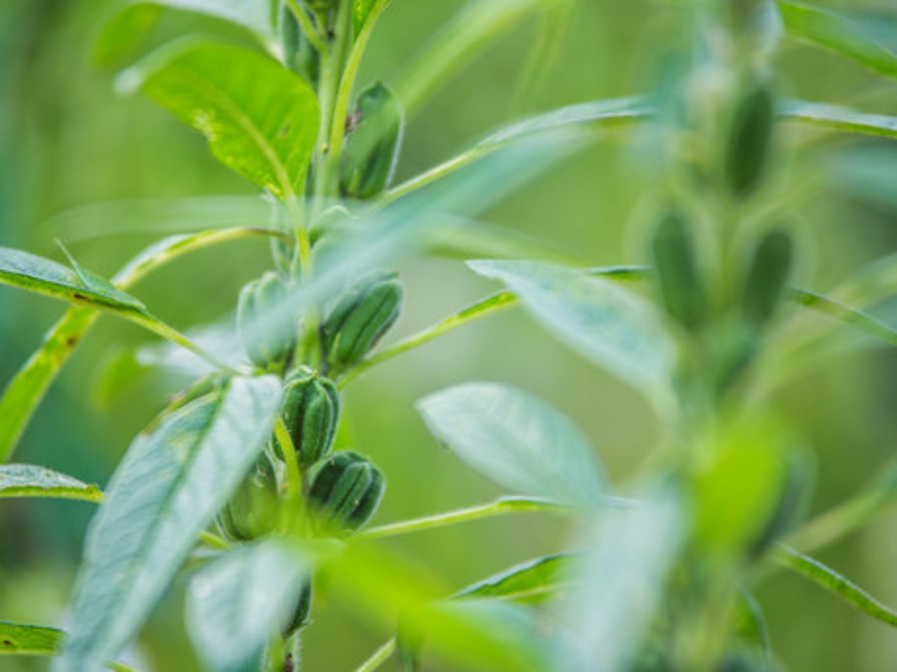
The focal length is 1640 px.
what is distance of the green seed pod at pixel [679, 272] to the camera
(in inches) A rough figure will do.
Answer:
Approx. 12in.
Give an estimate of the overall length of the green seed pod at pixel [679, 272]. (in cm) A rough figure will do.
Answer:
Approx. 2cm.
